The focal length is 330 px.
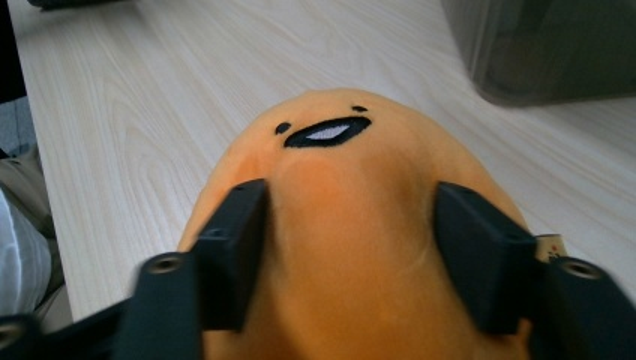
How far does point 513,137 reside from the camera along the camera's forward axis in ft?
0.640

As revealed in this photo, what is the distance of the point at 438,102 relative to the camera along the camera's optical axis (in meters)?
0.220

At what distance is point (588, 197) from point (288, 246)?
167 mm

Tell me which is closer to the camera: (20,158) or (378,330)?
(378,330)

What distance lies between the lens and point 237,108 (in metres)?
0.249

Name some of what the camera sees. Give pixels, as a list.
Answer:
- plush toy (330,135)

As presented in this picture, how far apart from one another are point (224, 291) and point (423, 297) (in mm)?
50

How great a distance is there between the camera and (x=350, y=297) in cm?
8.5

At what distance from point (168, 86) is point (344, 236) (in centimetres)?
25.1

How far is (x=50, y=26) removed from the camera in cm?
37.7

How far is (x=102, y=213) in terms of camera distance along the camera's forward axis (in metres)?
0.215

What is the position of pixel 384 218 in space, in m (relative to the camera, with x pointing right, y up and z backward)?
(0.019, -0.011, -0.093)

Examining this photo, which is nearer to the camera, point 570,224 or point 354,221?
point 354,221

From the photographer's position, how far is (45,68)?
328 mm

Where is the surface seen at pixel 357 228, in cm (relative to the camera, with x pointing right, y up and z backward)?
(1.1, -1.4, -9.1)

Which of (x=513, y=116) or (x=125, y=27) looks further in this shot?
(x=125, y=27)

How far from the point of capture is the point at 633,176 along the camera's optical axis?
0.170 meters

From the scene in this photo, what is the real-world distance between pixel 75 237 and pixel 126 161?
61 mm
